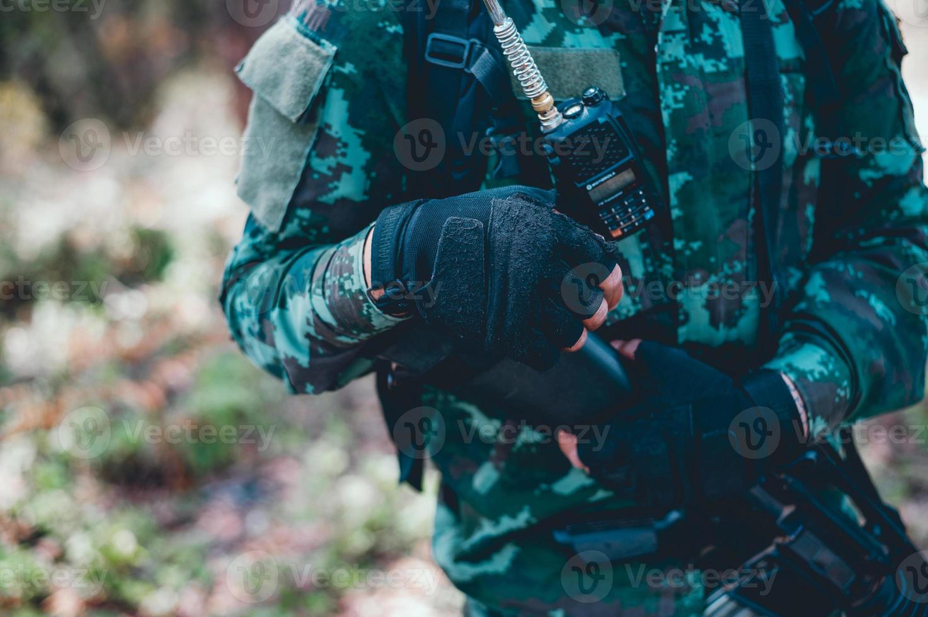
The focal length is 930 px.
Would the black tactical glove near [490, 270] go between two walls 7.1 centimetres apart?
nope

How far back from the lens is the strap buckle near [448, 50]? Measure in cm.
61.5 centimetres

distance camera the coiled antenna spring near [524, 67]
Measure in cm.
59.6 centimetres

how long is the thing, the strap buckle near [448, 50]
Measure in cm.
3.6 centimetres

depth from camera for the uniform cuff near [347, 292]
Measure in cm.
61.3 centimetres

